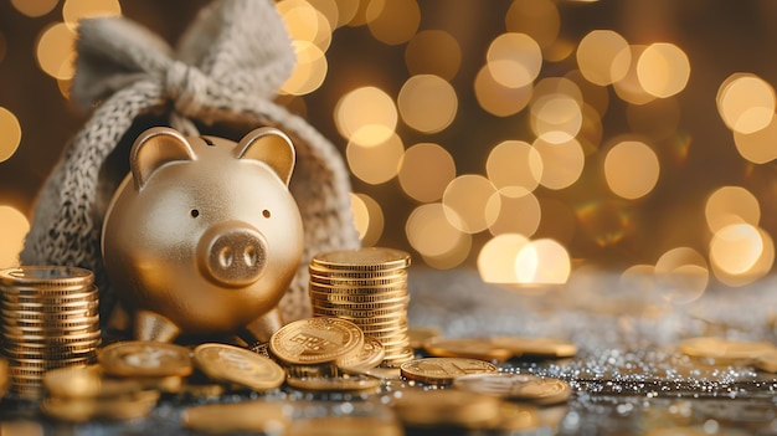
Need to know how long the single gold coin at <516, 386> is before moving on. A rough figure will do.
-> 3 cm
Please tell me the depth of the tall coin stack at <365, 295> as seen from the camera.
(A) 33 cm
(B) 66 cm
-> A
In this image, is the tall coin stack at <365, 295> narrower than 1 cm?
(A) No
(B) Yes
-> A
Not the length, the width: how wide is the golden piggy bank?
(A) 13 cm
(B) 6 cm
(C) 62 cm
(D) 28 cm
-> B
